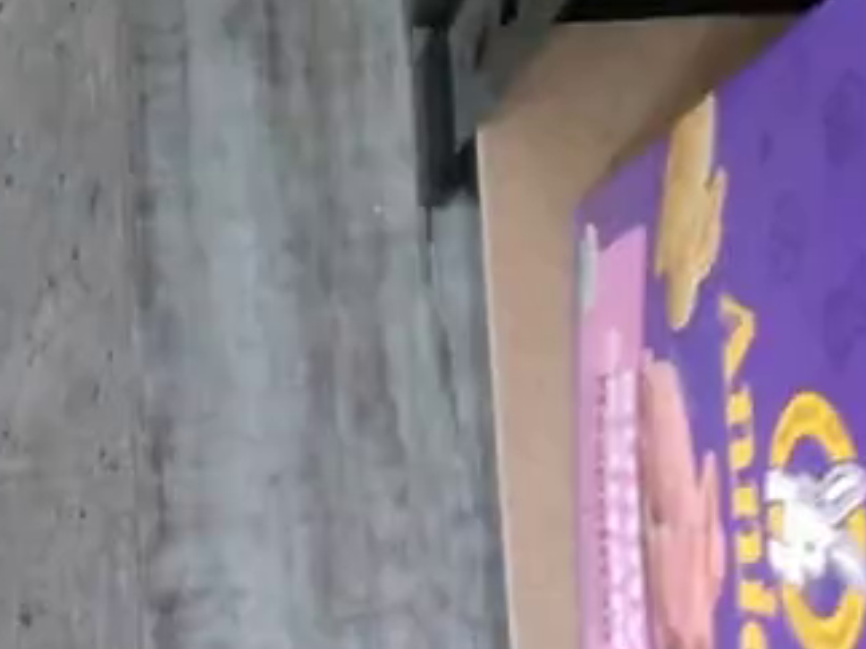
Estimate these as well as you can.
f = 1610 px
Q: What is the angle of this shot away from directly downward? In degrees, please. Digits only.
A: 11
